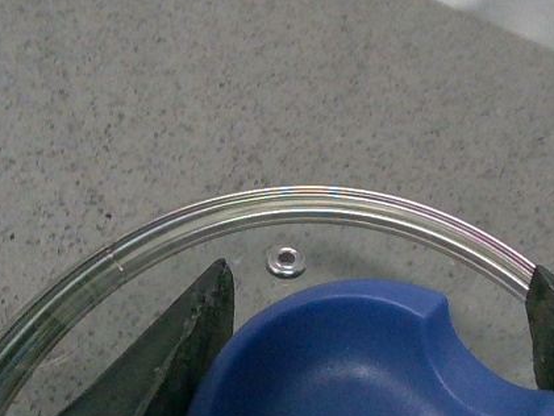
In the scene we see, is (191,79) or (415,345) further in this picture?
(191,79)

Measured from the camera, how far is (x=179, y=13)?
31.7cm

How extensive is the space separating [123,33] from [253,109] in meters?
0.091

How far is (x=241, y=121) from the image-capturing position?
26.2 centimetres

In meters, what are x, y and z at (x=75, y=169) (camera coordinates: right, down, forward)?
(-0.084, -0.017, 0.228)

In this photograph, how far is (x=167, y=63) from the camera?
28.4cm

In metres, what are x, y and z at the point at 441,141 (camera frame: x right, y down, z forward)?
(0.089, -0.036, 0.275)

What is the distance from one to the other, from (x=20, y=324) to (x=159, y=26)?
22.7 cm

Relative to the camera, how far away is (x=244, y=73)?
0.946 feet

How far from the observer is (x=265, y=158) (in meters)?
0.247

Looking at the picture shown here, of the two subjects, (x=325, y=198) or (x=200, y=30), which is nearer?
(x=325, y=198)

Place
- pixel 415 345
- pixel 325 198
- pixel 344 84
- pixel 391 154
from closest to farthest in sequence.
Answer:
pixel 415 345 → pixel 325 198 → pixel 391 154 → pixel 344 84

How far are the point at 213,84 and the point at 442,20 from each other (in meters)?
0.189

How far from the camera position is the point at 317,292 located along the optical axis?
0.259 ft

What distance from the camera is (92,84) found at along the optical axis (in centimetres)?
26.4

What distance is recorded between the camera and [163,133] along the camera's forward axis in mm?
249

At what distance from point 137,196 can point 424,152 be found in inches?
5.63

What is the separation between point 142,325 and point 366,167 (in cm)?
12.5

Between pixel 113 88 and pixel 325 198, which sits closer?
pixel 325 198

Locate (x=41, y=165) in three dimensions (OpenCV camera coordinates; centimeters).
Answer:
(-9.7, -1.8, 22.7)

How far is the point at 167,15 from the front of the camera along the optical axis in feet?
1.030

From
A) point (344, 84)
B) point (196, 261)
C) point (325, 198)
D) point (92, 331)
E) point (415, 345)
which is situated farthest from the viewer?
point (344, 84)

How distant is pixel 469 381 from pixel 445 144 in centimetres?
21.6
